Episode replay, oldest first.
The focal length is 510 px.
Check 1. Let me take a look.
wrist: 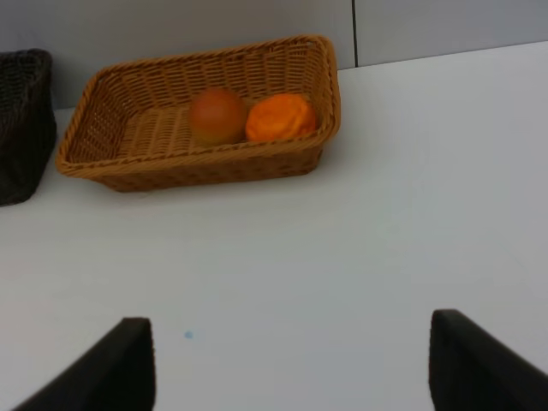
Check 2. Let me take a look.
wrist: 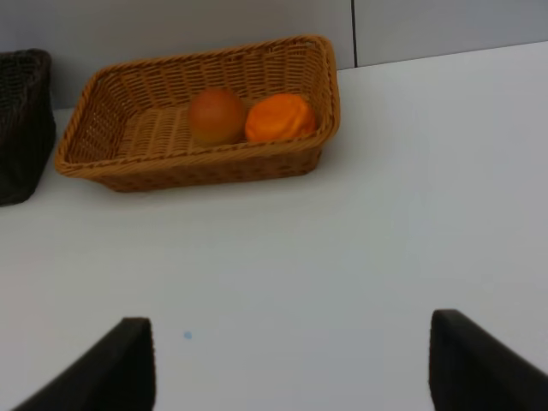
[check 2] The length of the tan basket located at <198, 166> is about 29 cm.
